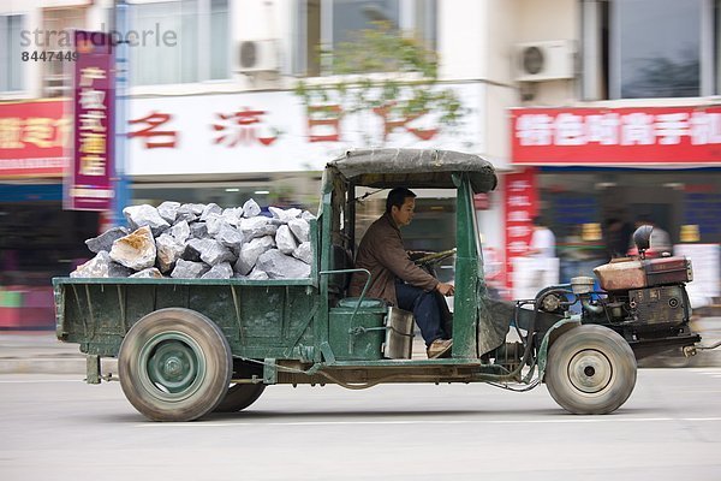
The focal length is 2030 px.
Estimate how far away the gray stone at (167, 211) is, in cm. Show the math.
Edges: (170, 201), (170, 225)
Actual size: about 19.5 cm
Size in pixels = 225 - 201 = 24 px
Distance = focal length * actual size / size in pixels = 2030 * 19.5 / 24 = 1649.4 cm
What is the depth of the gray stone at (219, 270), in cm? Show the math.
Edges: (201, 276), (233, 276)
Actual size: about 25.2 cm
Size in pixels = 233 - 201 = 32 px
Distance = focal length * actual size / size in pixels = 2030 * 25.2 / 32 = 1598.6 cm
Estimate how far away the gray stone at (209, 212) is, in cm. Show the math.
Edges: (200, 217), (222, 209)
Actual size: about 19.5 cm
Size in pixels = sqrt((222 - 200)^2 + (217 - 209)^2) = 23 px
Distance = focal length * actual size / size in pixels = 2030 * 19.5 / 23 = 1721.1 cm
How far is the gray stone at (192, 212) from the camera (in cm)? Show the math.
Edges: (175, 220), (205, 205)
Actual size: about 28.0 cm
Size in pixels = sqrt((205 - 175)^2 + (220 - 205)^2) = 34 px
Distance = focal length * actual size / size in pixels = 2030 * 28.0 / 34 = 1671.8 cm
